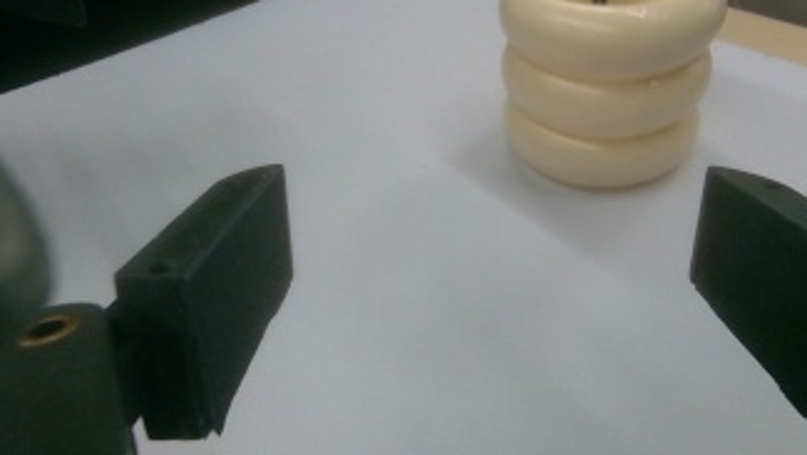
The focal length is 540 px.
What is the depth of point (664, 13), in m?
0.223
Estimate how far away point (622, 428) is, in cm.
19.2
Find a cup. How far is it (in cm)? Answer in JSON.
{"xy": [607, 63], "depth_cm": 23.1}
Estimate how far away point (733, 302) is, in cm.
8.8
